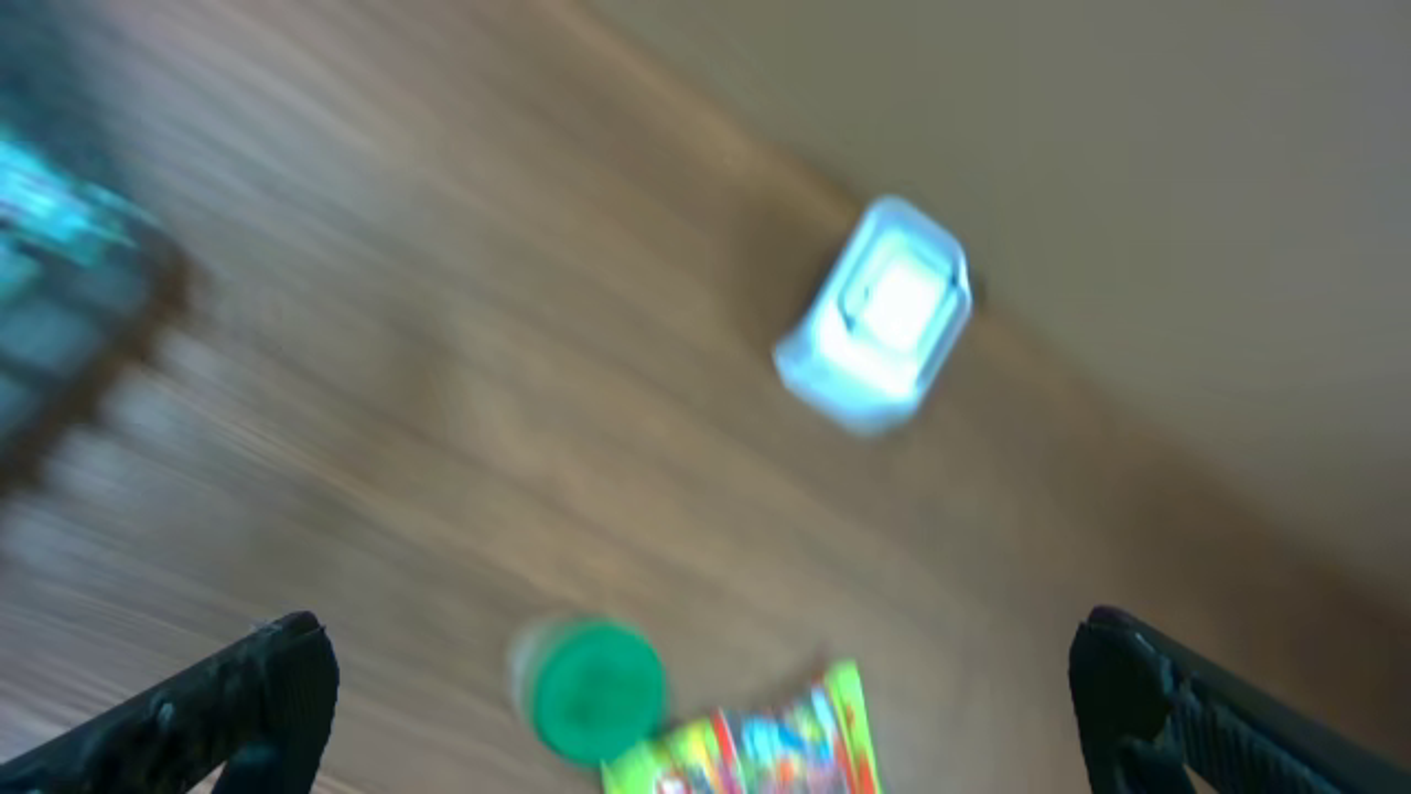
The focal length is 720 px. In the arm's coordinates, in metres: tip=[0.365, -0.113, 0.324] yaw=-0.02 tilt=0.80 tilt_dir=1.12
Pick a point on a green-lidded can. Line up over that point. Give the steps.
Green-lidded can: pixel (585, 664)
Where the gripper would land: (462, 601)
Gap right in the image ≈ 0.055 m
Gap up in the image ≈ -0.030 m
Image right, in the arm's axes = (cos(yaw), sin(yaw)) = (cos(-0.02), sin(-0.02)) = (1.000, -0.020)
Image up, in the arm's axes = (-sin(yaw), cos(yaw)) = (0.020, 1.000)
Move = gap right × image right + gap up × image up = 0.055 × (1.000, -0.020) + (-0.030) × (0.020, 1.000) = (0.054, -0.031) m
Target = tip + move = (0.365, -0.113) + (0.054, -0.031) = (0.419, -0.144) m
Distance to move = √(0.054² + (-0.031)²) = 0.062 m
Lined up already (within 0.02 m)? 0.062 ≥ 0.02, so no
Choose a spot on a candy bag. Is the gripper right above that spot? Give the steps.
Candy bag: pixel (790, 750)
Where the gripper would land: (462, 601)
Gap right in the image ≈ 0.203 m
Gap up in the image ≈ -0.091 m
Image right, in the arm's axes = (cos(yaw), sin(yaw)) = (cos(-0.02), sin(-0.02)) = (1.000, -0.020)
Image up, in the arm's axes = (-sin(yaw), cos(yaw)) = (0.020, 1.000)
Move = gap right × image right + gap up × image up = 0.203 × (1.000, -0.020) + (-0.091) × (0.020, 1.000) = (0.201, -0.095) m
Target = tip + move = (0.365, -0.113) + (0.201, -0.095) = (0.566, -0.208) m
Distance to move = √(0.201² + (-0.095)²) = 0.222 m
Lined up (within 0.02 m)? 0.222 ≥ 0.02, so no
